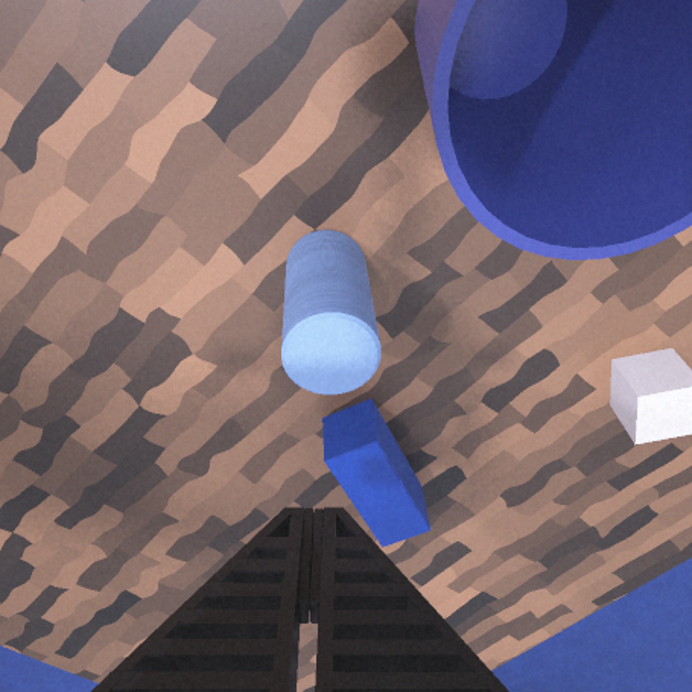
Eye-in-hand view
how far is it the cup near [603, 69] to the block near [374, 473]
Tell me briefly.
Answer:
roughly 6.8 inches
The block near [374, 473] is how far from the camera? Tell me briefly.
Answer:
10.7 inches.
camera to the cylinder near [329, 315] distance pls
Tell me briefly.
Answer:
That's 7.4 inches.
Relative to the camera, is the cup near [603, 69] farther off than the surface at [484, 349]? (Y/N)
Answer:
N
